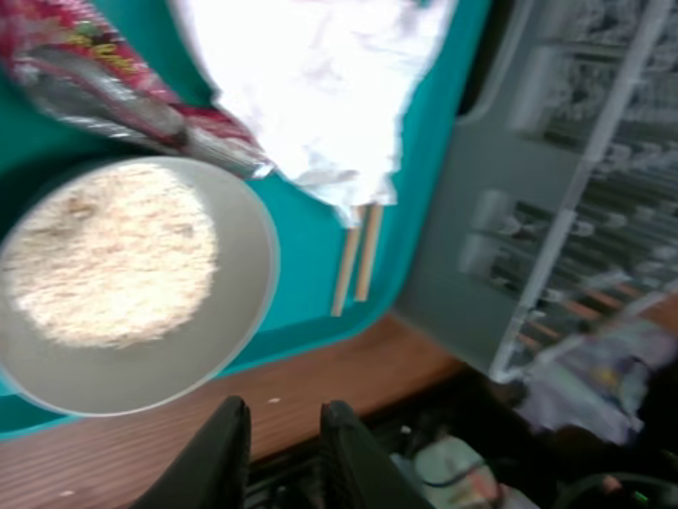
Question: To get the snack wrapper at <102, 85> farther from the gripper, should someone slide it right or left in the camera image?
Answer: left

Question: Which side edge of the image, right or left, would the rice bowl at <123, 283> reach first if pushed sideways along the shortest route out?
Answer: left

